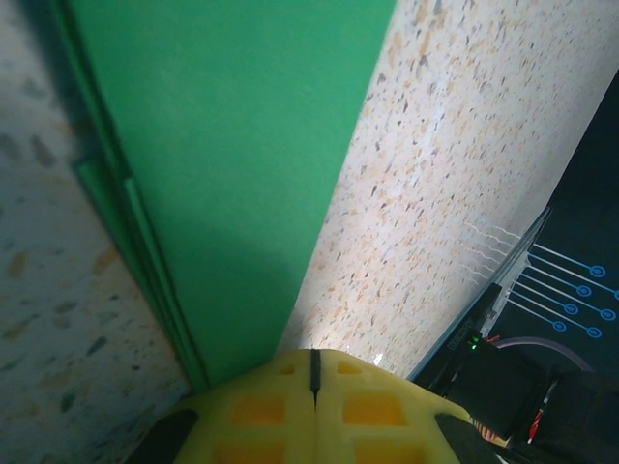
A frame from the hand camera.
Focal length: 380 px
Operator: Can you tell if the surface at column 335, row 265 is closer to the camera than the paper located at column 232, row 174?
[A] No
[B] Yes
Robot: [A]
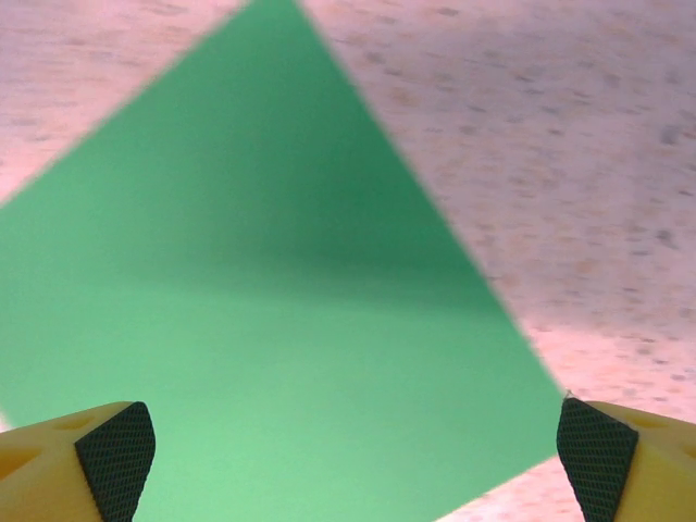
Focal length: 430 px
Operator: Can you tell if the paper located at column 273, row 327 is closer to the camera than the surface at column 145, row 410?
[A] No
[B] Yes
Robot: [A]
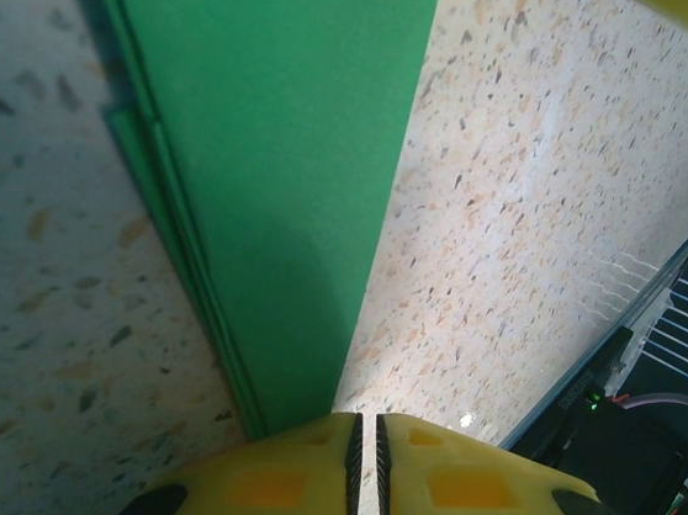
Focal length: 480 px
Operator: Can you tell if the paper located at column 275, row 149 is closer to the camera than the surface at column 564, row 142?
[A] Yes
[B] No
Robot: [A]
